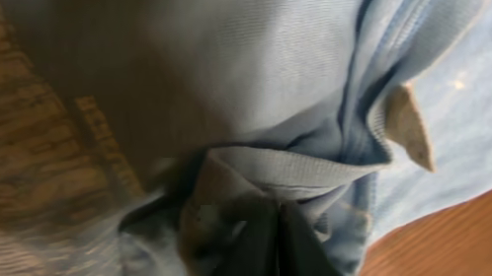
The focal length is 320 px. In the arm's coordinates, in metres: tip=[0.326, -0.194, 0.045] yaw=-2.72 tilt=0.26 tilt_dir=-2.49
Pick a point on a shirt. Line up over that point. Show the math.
Shirt: at (259, 38)
Where the gripper would land: (268, 186)
Gap right in the picture ≈ -0.001 m
Gap up in the picture ≈ 0.049 m
Picture right, in the arm's axes = (cos(yaw), sin(yaw)) = (cos(-2.72), sin(-2.72)) = (-0.912, -0.409)
Picture up, in the arm's axes = (-sin(yaw), cos(yaw)) = (0.409, -0.912)
Move = gap right · picture right + gap up · picture up = -0.001 · (-0.912, -0.409) + 0.049 · (0.409, -0.912) = (0.021, -0.044) m
Goal = tip + move = (0.326, -0.194) + (0.021, -0.044) = (0.347, -0.238) m
Distance to move = √(0.021² + (-0.044)²) = 0.049 m
Lined up to begin with (within 0.02 m)? 0.049 ≥ 0.02, so no
